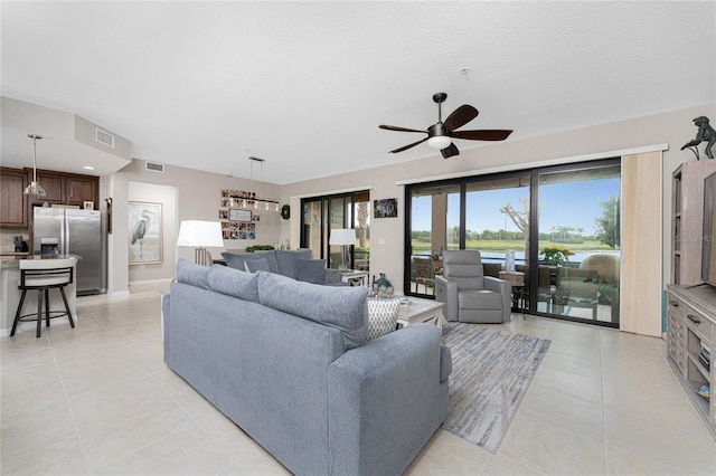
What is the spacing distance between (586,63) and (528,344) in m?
2.78

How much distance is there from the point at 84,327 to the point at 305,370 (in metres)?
4.07

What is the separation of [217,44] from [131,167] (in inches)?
186

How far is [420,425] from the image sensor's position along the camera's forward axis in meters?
1.55

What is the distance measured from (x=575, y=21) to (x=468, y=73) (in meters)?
0.83

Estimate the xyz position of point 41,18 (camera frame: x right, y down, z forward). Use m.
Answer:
(-2.25, -1.56, 2.13)

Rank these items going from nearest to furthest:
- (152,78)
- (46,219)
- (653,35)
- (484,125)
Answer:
(653,35) → (152,78) → (484,125) → (46,219)

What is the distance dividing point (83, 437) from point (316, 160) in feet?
16.6

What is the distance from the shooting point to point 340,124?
13.4ft

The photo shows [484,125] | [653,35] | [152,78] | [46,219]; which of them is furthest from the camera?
[46,219]

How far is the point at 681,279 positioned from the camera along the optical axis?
9.58 feet

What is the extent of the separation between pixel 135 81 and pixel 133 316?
3.22 m

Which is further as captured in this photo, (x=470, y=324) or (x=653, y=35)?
(x=470, y=324)

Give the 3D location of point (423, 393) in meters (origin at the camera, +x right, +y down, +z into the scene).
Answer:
(0.34, 0.81, 1.57)

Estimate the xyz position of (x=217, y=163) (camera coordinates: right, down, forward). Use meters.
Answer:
(-2.96, -1.57, 6.32)

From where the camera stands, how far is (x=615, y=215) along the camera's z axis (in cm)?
396

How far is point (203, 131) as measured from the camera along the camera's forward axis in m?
4.41

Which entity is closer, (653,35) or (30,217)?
(653,35)

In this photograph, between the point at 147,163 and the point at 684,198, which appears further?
the point at 147,163

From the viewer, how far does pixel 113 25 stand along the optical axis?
86.4 inches

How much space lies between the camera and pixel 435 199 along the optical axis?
5.62 m

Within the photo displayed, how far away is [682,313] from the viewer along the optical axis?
2498 millimetres

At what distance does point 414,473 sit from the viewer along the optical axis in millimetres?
1502
